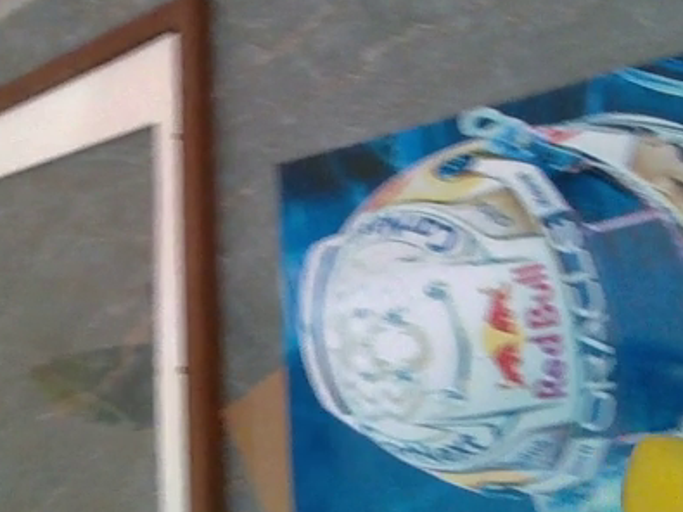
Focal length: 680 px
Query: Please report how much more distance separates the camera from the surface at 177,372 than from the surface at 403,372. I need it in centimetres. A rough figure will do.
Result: 7 cm.
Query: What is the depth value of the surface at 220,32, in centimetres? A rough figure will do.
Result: 38 cm.
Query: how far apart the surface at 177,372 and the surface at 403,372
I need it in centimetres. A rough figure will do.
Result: 14 cm.
